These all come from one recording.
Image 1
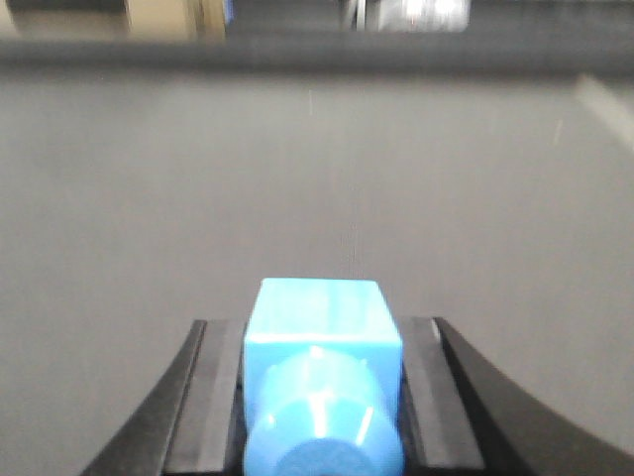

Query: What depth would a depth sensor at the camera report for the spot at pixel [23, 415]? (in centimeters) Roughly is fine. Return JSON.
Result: {"estimate_cm": 36}
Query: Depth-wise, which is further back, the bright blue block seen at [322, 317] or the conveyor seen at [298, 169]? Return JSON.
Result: {"estimate": "conveyor"}
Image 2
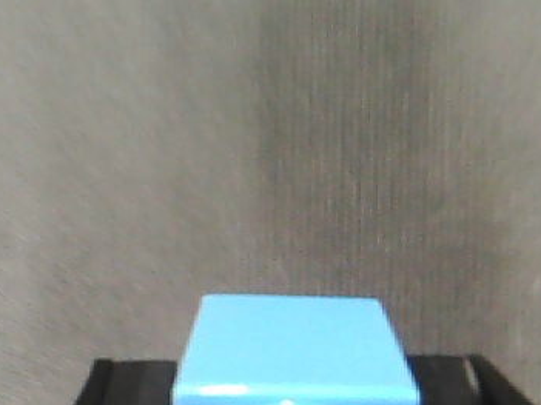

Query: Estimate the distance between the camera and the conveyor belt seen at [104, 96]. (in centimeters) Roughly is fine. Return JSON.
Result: {"estimate_cm": 22}
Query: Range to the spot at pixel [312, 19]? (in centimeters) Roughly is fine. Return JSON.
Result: {"estimate_cm": 22}
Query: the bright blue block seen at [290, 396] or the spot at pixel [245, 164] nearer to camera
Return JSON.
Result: {"estimate": "bright blue block seen at [290, 396]"}
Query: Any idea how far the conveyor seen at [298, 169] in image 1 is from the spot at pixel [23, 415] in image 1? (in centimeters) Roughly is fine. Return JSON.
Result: {"estimate_cm": 41}
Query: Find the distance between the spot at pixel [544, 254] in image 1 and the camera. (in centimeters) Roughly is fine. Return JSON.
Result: {"estimate_cm": 50}
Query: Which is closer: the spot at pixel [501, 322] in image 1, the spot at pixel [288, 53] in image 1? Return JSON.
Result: {"estimate": "spot at pixel [501, 322] in image 1"}
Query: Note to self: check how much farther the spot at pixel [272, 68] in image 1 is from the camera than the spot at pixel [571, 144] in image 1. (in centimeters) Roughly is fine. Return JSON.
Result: {"estimate_cm": 21}
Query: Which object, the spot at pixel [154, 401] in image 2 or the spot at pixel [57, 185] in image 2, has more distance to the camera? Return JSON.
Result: {"estimate": "spot at pixel [57, 185] in image 2"}
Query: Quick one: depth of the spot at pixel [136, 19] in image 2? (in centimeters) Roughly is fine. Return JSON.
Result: {"estimate_cm": 22}
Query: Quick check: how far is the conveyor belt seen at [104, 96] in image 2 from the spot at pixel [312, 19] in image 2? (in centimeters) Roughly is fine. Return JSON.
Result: {"estimate_cm": 6}
